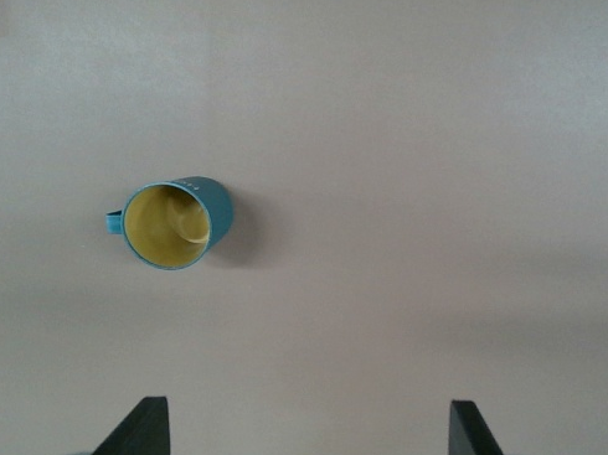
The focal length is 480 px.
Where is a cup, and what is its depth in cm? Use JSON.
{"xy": [170, 221], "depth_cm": 52.3}
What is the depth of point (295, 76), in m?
0.496
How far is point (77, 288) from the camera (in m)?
0.552
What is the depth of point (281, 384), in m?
0.571
